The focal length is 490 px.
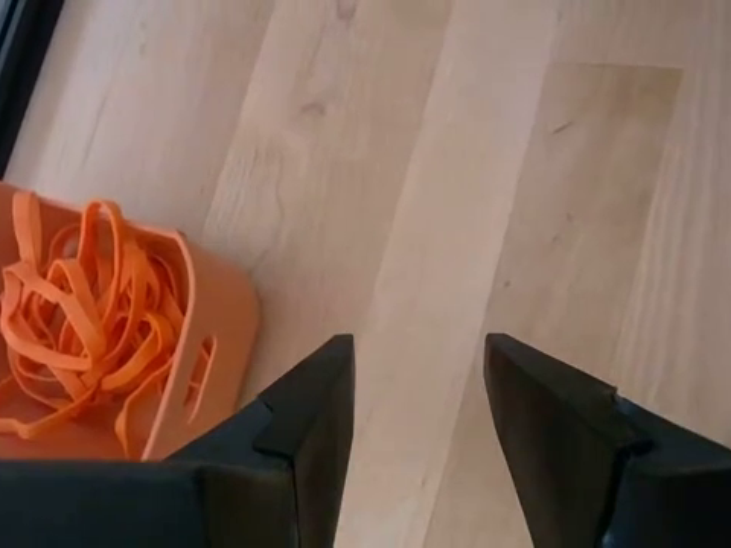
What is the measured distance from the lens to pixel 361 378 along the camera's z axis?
20.1cm

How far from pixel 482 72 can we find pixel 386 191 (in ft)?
0.209

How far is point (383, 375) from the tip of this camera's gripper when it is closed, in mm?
91

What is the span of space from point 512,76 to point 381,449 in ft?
0.523

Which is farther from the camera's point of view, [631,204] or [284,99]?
[284,99]

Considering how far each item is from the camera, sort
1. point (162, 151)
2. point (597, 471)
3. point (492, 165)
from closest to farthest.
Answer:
point (597, 471), point (492, 165), point (162, 151)

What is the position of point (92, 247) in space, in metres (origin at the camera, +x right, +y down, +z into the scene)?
(-0.118, -0.011, 0.214)

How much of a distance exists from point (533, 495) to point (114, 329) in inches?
7.39

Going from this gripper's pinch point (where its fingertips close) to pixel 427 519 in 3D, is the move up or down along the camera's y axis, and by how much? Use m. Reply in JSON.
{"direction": "down", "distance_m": 0.072}

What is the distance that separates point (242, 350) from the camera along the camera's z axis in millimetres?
204

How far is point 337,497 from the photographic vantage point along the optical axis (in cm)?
8.7

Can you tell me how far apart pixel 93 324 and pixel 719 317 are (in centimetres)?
23.4

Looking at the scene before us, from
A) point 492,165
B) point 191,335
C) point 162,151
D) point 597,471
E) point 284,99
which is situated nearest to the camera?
point 597,471

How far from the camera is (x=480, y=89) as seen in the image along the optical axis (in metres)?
0.205

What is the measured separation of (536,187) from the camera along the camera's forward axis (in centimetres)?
19.0

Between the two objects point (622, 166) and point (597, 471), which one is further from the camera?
point (622, 166)

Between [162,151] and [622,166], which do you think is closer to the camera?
[622,166]

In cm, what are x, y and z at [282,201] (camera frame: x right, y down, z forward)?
(-3.8, -3.3, 22.9)

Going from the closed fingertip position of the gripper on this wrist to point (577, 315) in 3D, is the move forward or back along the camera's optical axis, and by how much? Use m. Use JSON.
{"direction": "forward", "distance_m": 0.067}

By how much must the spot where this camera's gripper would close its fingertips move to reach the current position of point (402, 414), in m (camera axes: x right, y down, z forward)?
(0.003, 0.035, 0.083)

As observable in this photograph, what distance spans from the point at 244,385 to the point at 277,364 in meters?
0.018

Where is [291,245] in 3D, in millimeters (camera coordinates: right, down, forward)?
(-33, -13, 223)

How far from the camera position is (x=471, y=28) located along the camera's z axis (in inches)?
8.32

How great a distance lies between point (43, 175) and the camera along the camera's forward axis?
0.288 m

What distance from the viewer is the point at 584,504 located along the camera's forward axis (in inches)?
2.59

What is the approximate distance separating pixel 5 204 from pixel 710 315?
29.3 centimetres

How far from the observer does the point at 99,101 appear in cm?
28.3
